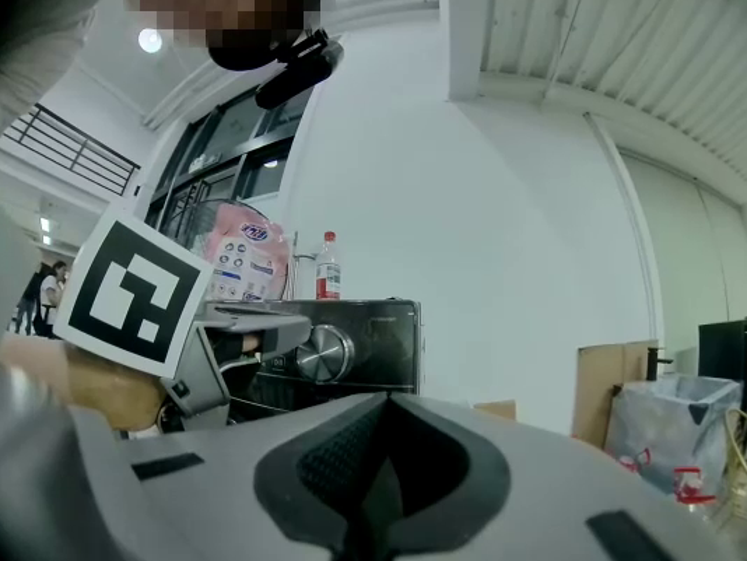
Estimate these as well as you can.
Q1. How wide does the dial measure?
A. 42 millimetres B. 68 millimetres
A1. B.

